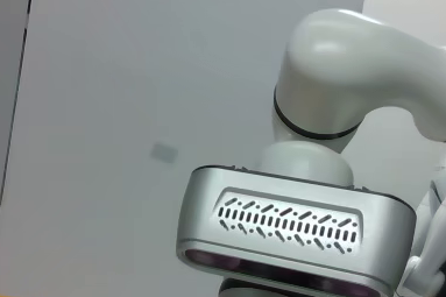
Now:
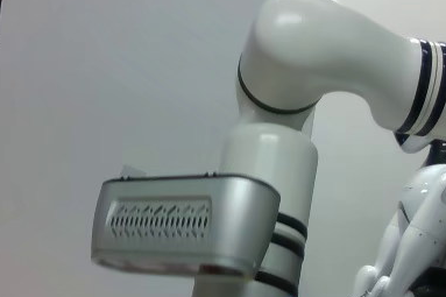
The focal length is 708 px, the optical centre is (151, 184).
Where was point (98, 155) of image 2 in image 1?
[129, 132]
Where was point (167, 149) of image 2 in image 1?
[197, 127]
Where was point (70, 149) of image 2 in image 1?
[101, 126]
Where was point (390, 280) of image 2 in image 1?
[420, 260]
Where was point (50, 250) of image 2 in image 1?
[82, 226]
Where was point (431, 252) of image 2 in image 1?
out of view
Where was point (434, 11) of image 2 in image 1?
out of view
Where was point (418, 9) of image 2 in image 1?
out of view
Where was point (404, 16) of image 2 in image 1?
out of view
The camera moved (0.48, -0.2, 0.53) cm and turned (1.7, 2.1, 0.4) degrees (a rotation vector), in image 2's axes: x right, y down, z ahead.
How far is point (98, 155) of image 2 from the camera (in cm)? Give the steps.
Same point in image 1: (129, 132)
Lens distortion: small
With the camera's turn undone = (129, 132) rotated by (-1.7, -2.1, -0.4) degrees = (103, 153)
Parallax in x = 103 − 98 = 5 px, too small to triangulate
Estimated depth ≈ 84.9 cm
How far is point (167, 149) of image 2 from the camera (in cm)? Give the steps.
Same point in image 1: (197, 127)
Lens distortion: small
With the camera's turn undone = (197, 127) rotated by (-1.7, -2.1, -0.4) degrees = (171, 148)
Parallax in x = 171 − 167 = 4 px, too small to triangulate
Estimated depth ≈ 83.7 cm
